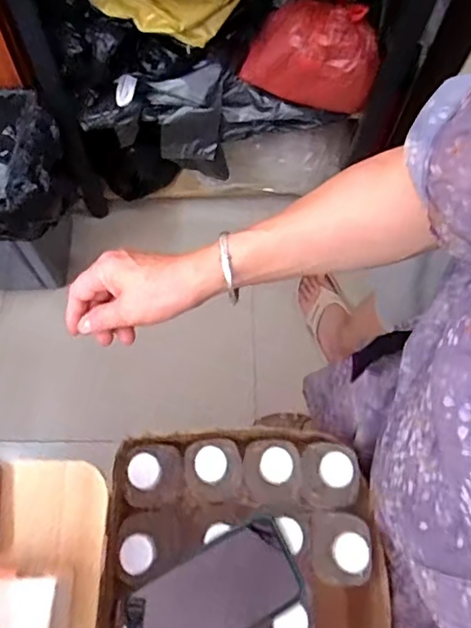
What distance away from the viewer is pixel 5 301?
4.658ft

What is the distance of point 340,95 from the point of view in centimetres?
103.2

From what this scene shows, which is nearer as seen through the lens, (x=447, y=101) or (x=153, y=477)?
(x=447, y=101)

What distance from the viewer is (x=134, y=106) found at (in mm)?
1064

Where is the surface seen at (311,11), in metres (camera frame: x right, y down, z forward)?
(0.141, -0.552, 0.956)

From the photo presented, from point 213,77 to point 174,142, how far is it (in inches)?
6.99

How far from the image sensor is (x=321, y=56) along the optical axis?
960 millimetres

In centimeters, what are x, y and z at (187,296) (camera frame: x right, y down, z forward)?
(-3.8, -1.6, 44.6)

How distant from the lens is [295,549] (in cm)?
58.2

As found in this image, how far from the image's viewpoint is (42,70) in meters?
0.967

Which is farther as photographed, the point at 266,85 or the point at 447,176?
the point at 266,85

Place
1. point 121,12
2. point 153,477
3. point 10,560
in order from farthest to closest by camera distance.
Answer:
point 121,12 → point 153,477 → point 10,560

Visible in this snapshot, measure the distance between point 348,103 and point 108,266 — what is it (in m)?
0.784

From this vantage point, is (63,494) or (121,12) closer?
(63,494)

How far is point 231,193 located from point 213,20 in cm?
53.0

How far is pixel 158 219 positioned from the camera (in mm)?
1509

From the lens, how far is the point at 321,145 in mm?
1277

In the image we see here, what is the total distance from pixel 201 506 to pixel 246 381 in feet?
3.119

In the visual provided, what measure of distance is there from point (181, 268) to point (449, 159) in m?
0.220

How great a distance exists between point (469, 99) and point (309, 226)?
0.485 feet

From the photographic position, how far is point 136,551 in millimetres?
574

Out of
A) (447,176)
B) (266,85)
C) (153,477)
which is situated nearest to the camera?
(447,176)

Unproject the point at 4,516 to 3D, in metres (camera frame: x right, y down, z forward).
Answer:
(-0.180, 0.153, 0.474)
